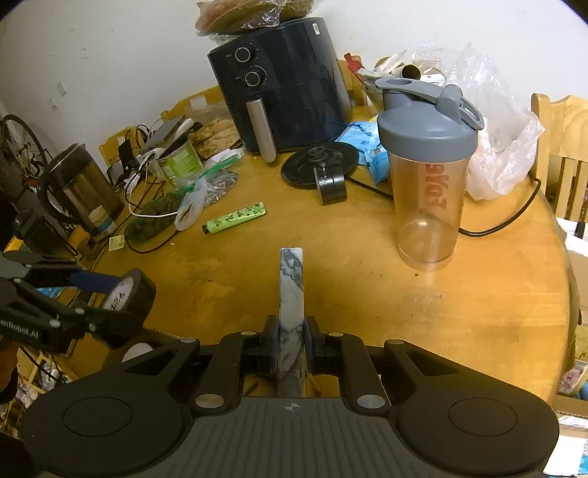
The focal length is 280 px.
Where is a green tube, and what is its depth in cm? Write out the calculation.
Position in the image: (217, 224)
Edges: (203, 230), (264, 207)
Apparent span = sqrt((264 - 203)^2 + (230 - 207)^2) = 65 px
Physical span: about 11.1 cm
Depth = focal length * physical span / apparent span = 280 * 11.1 / 65 = 47.8 cm
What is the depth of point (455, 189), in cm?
20.6
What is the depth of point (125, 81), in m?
0.934
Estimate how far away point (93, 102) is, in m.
1.043
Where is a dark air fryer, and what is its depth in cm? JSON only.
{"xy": [278, 77], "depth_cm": 44.9}
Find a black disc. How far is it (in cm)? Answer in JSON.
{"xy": [298, 166], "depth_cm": 49.6}
